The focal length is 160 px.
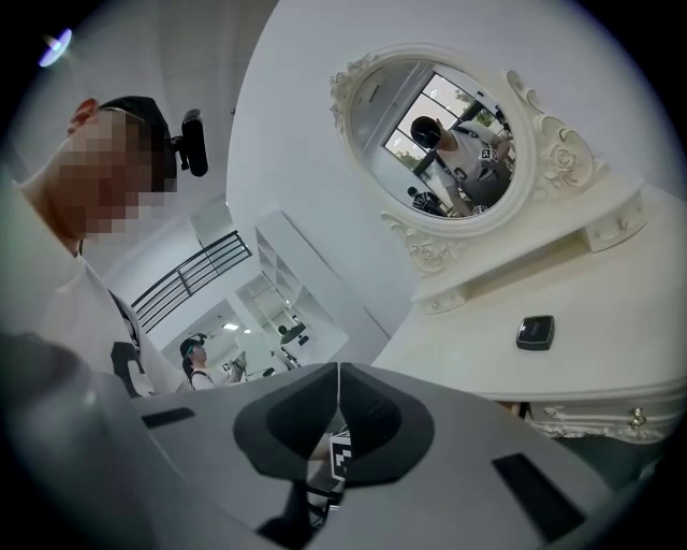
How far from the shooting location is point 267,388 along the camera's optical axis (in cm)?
7.0

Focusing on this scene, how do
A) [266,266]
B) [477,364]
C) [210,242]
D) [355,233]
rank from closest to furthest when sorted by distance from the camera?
[477,364]
[355,233]
[266,266]
[210,242]

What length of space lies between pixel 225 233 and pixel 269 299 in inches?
74.33

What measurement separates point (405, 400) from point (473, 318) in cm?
45.2

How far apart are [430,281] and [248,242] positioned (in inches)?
123.91

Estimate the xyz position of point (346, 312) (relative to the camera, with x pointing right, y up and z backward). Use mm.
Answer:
(40, -220, -1156)

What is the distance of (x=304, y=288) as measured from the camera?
3.987ft

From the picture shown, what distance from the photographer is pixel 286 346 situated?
2.20 meters

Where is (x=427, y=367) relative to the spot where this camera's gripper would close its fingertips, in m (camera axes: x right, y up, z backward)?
(0.231, -0.168, -0.253)

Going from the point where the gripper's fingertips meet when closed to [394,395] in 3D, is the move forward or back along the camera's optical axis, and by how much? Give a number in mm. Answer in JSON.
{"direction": "back", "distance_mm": 41}

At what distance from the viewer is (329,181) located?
2.384 feet

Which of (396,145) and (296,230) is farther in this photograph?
(296,230)

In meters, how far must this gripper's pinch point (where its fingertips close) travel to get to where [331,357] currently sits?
1.03

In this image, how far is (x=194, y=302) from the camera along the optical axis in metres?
2.44

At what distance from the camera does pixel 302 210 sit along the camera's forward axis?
103.9cm

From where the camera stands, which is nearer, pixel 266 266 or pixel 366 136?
pixel 366 136

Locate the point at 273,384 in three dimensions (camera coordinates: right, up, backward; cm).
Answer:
(-3.6, -5.5, -7.5)

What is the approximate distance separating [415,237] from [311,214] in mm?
693

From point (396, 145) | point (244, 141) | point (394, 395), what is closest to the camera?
point (394, 395)

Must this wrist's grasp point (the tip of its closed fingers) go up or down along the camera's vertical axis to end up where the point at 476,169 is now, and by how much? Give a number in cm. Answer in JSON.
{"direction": "up", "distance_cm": 36.0}

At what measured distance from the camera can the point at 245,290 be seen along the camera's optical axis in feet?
10.14

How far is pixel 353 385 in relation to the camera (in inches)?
3.53

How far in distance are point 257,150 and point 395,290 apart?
1415mm

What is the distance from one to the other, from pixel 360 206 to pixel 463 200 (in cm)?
43.0

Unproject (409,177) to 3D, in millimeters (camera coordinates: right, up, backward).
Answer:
(233, 352, -471)

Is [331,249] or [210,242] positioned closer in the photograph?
[331,249]

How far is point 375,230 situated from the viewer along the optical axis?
2.379 ft
